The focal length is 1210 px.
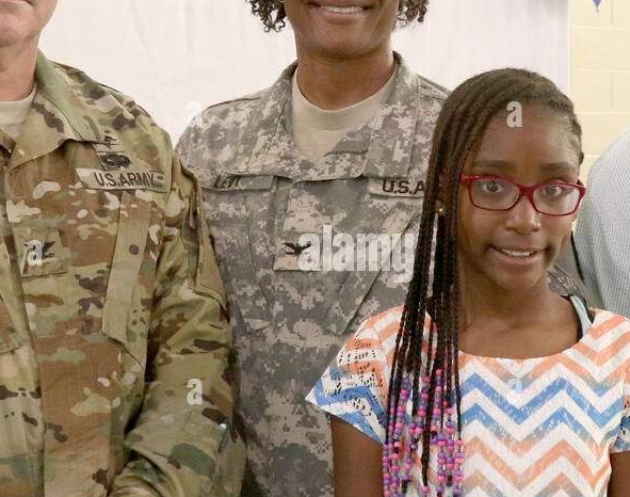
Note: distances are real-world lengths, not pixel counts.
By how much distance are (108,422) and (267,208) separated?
41 cm

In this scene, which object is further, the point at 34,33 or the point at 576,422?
the point at 34,33

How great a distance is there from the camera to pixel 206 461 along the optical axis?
161 cm

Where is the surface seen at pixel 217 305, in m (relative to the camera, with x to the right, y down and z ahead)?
(-0.14, 0.08, 1.70)

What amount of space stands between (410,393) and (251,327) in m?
0.47

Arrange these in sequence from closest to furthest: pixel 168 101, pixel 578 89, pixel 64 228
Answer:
1. pixel 64 228
2. pixel 168 101
3. pixel 578 89

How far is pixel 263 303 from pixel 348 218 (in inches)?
7.0

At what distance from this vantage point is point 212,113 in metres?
1.97

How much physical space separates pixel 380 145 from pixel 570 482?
2.10 ft

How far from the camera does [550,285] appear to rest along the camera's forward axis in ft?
5.37

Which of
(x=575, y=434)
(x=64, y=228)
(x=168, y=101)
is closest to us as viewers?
(x=575, y=434)

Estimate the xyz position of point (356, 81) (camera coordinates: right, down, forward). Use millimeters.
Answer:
(63, -252, 1848)

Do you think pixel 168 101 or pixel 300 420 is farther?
pixel 168 101

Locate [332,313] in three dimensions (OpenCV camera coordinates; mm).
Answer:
(25, 94, 1751)

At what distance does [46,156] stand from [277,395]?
0.47 meters

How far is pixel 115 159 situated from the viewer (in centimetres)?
167

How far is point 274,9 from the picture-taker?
81.2 inches

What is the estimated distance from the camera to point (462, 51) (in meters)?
2.97

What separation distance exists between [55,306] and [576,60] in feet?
11.6

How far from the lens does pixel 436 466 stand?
1.35 m

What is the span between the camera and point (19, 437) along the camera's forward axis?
1531 millimetres

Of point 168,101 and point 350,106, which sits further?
point 168,101

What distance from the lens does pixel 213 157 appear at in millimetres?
1885
